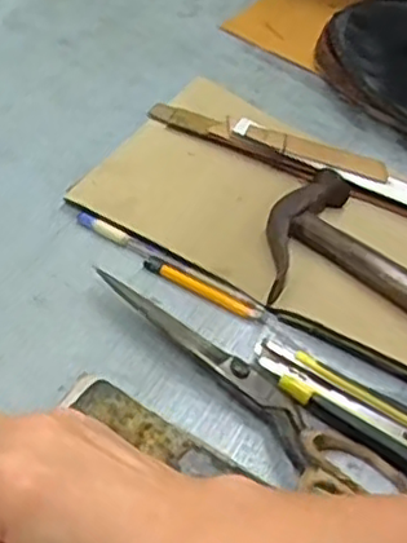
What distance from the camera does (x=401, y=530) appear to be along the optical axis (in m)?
0.318

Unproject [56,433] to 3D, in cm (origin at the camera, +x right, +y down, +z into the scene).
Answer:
(-5.8, 6.2, 30.3)

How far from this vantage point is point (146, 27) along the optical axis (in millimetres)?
747

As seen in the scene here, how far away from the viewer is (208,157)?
0.600 m

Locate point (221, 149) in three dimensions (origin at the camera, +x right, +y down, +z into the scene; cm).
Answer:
(1.5, -9.8, 60.6)

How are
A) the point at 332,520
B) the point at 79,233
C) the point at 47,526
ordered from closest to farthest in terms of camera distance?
the point at 47,526 → the point at 332,520 → the point at 79,233

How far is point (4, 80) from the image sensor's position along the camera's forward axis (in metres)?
0.643

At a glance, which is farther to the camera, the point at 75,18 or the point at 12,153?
the point at 75,18

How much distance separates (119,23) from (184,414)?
17.32 inches

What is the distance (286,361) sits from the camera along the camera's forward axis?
483 millimetres

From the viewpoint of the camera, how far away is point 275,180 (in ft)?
1.947

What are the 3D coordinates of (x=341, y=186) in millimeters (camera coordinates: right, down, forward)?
(104, -64, 575)

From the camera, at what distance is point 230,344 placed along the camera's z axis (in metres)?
0.498

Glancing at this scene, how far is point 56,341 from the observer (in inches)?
19.00

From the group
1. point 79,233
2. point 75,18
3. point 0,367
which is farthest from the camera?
point 75,18

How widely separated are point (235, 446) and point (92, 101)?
0.333 meters

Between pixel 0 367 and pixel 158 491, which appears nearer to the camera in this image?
pixel 158 491

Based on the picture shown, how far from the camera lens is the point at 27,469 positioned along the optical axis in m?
0.285

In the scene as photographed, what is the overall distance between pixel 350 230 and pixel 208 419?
6.83 inches

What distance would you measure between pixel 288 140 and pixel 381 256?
0.124 meters

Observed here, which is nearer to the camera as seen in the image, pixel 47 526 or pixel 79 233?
pixel 47 526

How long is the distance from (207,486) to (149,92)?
41.9cm

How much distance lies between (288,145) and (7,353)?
0.878 ft
